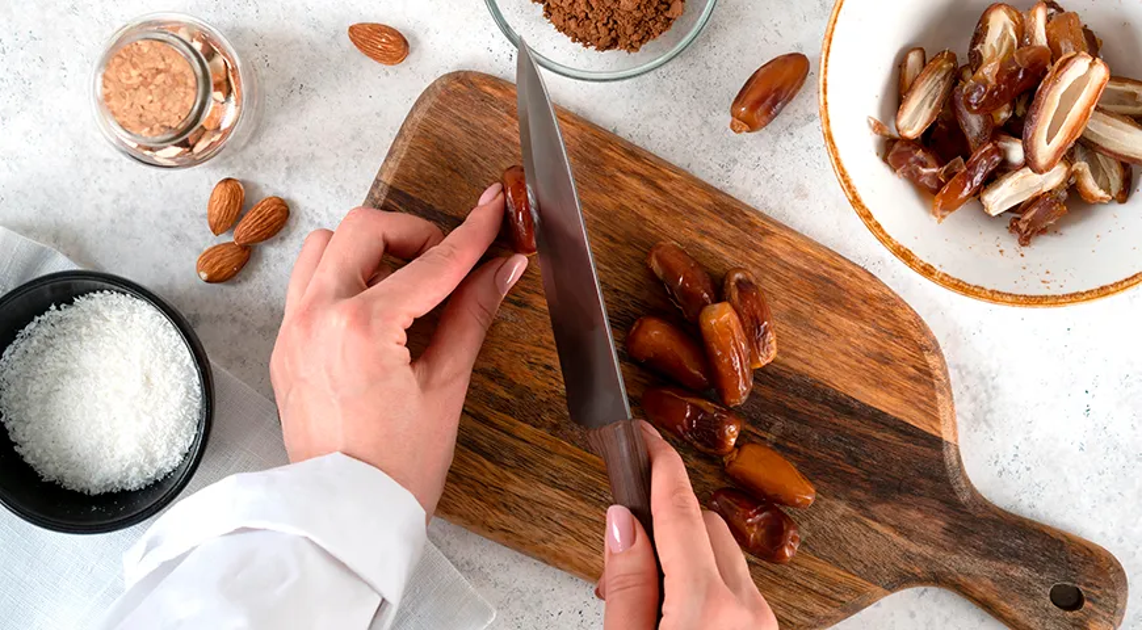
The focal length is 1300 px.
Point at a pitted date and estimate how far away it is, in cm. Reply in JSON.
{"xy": [727, 353], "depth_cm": 54.5}
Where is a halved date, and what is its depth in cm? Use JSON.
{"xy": [1062, 109], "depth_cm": 49.3}
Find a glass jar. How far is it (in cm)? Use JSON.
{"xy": [173, 92], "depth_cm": 56.8}
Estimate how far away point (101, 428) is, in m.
0.55
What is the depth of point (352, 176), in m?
0.59
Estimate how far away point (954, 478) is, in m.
0.58
